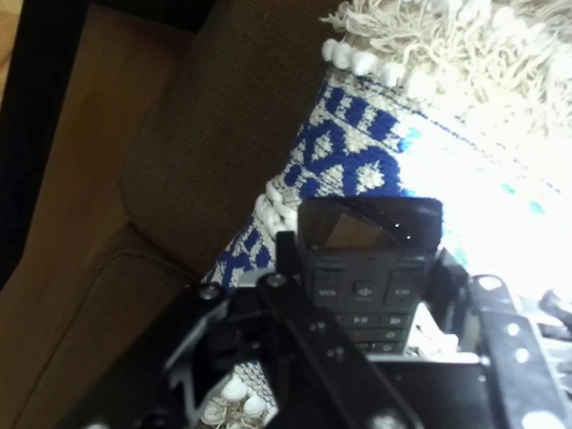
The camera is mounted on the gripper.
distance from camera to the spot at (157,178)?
47.5 centimetres, roughly.

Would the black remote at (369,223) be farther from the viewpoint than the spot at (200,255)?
no

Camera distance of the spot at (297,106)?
Looks like 40.1 centimetres.

